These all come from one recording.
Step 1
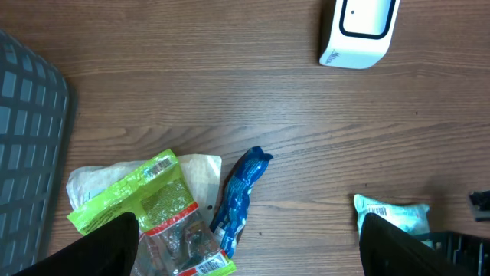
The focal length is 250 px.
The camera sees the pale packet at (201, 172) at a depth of 37.5 centimetres.
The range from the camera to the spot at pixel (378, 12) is 34.4 centimetres.
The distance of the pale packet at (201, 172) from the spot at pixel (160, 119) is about 10.7 centimetres.
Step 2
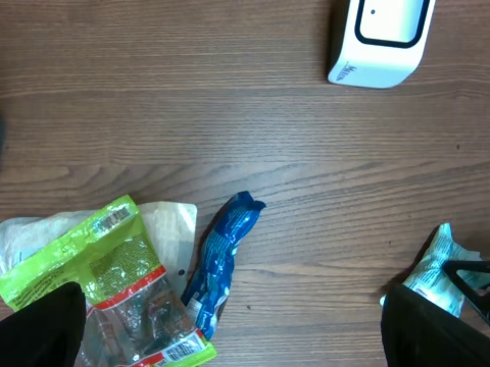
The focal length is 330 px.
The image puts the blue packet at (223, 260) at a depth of 35.2 centimetres.
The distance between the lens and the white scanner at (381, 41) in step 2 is 35.6 centimetres.
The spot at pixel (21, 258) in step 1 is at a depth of 30.2 centimetres.
